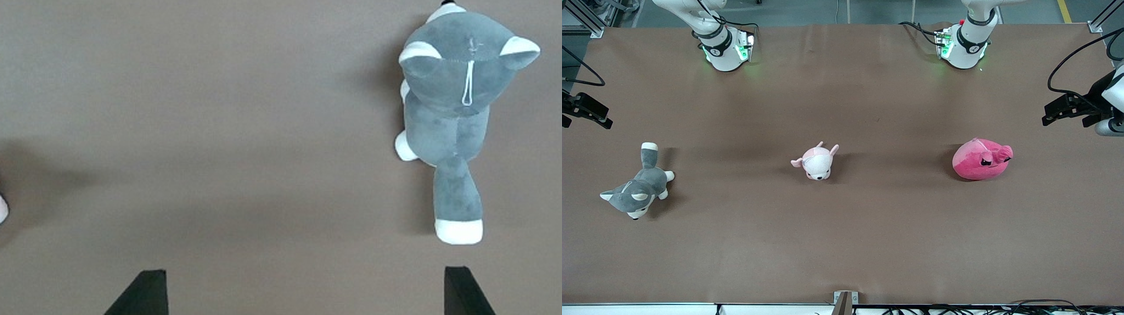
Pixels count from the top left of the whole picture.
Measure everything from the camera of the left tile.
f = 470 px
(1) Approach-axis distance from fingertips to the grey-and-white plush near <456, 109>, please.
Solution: 33.3 centimeters
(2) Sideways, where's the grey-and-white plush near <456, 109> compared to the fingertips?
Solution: 13.9 centimeters to the right
